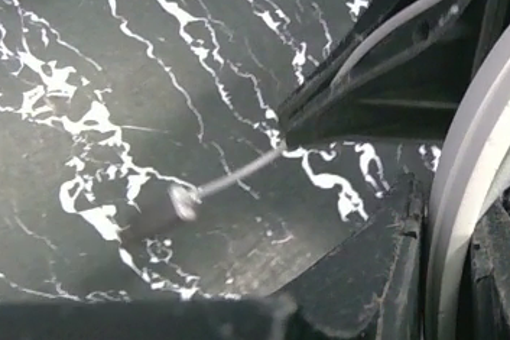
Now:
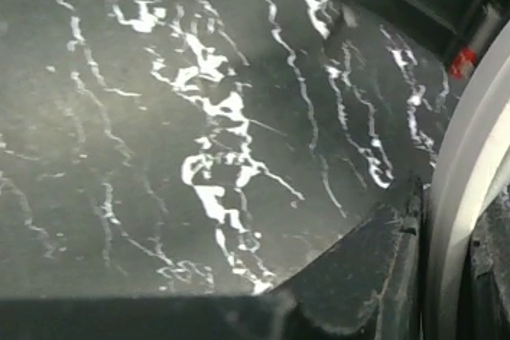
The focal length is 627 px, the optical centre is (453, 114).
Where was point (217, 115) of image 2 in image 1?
[82, 131]
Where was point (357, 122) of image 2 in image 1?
[243, 97]
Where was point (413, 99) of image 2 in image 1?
[297, 58]
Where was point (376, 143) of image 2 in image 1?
[270, 115]
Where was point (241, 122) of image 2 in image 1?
[113, 131]
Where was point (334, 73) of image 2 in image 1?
[202, 53]
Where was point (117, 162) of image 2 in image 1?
out of view
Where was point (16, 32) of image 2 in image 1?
out of view
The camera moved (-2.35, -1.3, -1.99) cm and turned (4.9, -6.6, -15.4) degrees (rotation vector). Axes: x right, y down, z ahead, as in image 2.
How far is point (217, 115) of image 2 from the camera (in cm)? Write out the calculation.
Match in image 1: (82, 131)
Lens distortion: too large to triangulate
Depth by eye ≈ 45.6 cm
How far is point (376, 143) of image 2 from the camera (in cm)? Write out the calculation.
Match in image 1: (270, 115)
Lens distortion: small
With the camera's turn undone = (270, 115) rotated by (-4.9, 6.6, 15.4) degrees = (344, 129)
Shift in x = 344 − 376 = -32 px
Pixels from centre = 344 − 453 = -109 px
Depth = (focal length × move right − pixels from centre × move ahead) / shift = (627 × (-2.35) − (-109) × (-1.99)) / (-32) = (-1473.45 − 216.91) / (-32) = -1690.36 / (-32) = 52.8 cm
